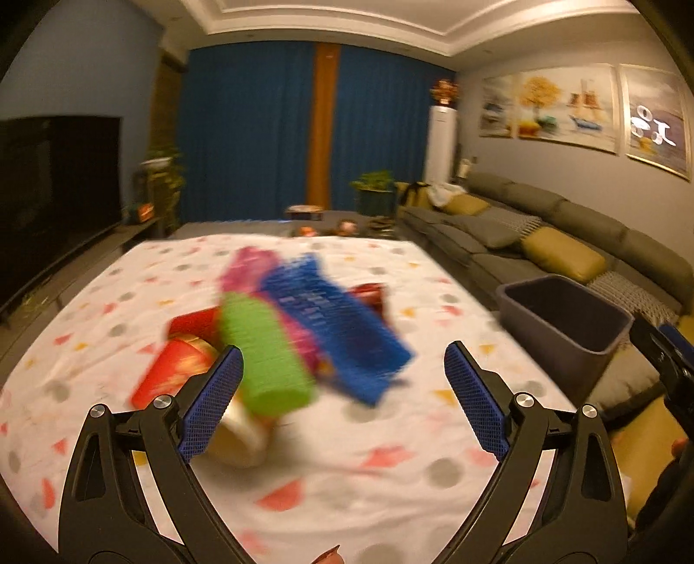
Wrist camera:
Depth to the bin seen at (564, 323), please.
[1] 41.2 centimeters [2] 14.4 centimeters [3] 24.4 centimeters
[1] 41.2 centimeters
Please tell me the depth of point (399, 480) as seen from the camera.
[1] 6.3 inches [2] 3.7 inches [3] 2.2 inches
[1] 6.3 inches
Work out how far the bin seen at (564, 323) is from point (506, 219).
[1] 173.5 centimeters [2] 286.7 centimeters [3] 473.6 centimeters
[1] 173.5 centimeters
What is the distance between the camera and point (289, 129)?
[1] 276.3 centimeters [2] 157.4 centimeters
[1] 276.3 centimeters
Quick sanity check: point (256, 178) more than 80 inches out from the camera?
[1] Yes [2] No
[1] Yes
